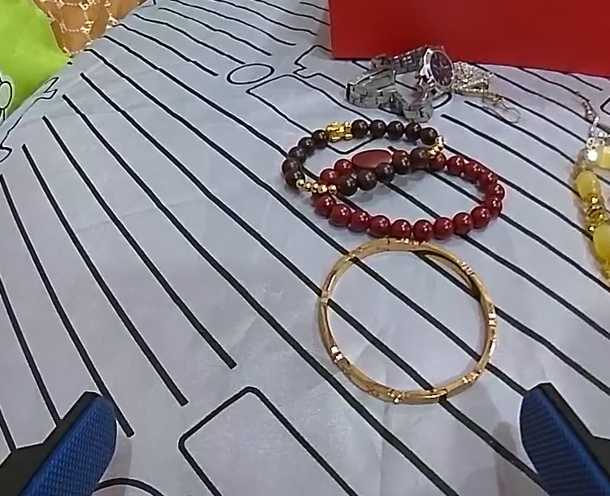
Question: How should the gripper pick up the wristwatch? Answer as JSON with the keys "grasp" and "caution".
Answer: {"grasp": "close gently on the metal strap and lift slowly", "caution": "avoid pressing or scratching the watch face, and avoid snagging the jewellery beside it"}

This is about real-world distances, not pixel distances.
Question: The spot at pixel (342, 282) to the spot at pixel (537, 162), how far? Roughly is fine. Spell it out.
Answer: Four inches.

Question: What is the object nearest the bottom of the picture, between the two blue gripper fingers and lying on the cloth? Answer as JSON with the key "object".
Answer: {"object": "gold-coloured bangle"}

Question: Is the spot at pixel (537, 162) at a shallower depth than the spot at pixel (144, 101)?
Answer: Yes.

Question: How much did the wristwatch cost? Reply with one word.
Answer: Unknown

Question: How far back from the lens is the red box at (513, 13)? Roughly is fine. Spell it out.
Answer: Nine inches.

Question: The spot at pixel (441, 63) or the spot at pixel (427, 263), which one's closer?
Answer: The spot at pixel (427, 263).

